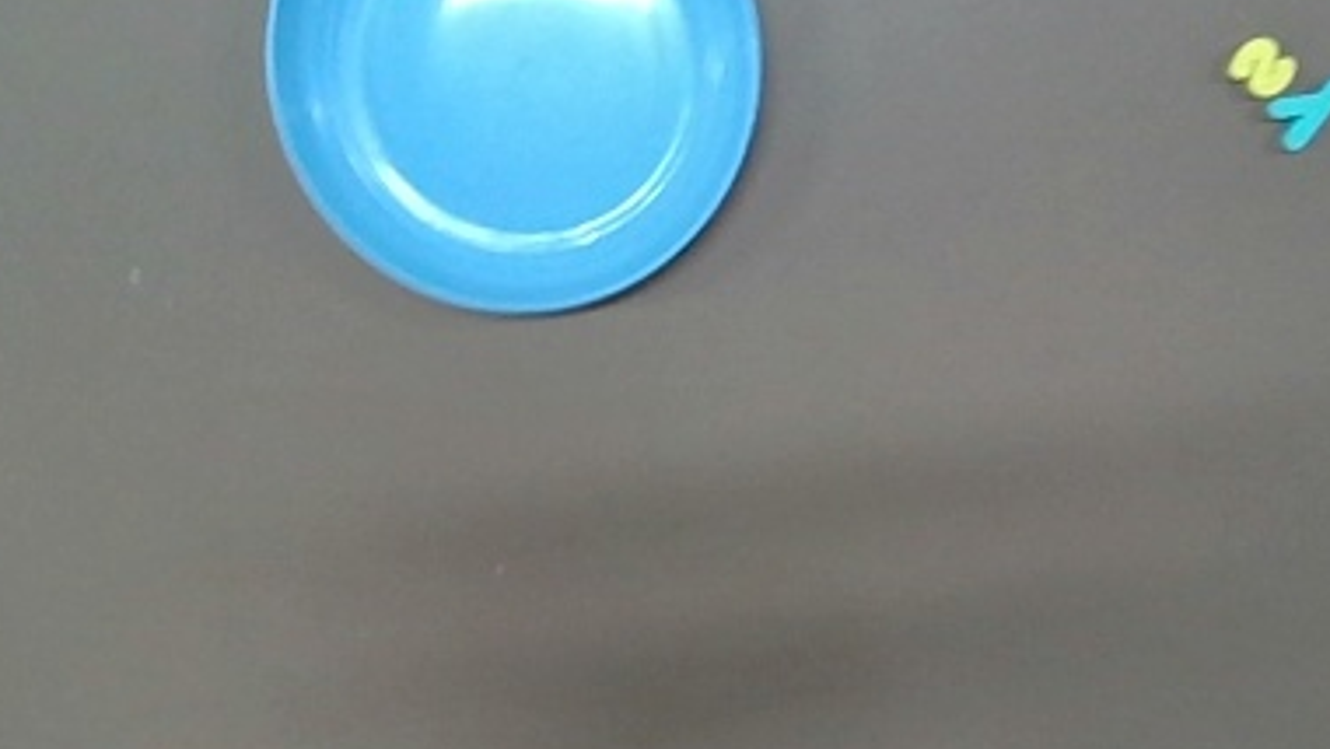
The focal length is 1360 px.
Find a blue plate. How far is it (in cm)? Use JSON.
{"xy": [509, 36], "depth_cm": 55.7}
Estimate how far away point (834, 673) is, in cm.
62.7
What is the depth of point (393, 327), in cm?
59.1
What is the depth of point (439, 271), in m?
0.569
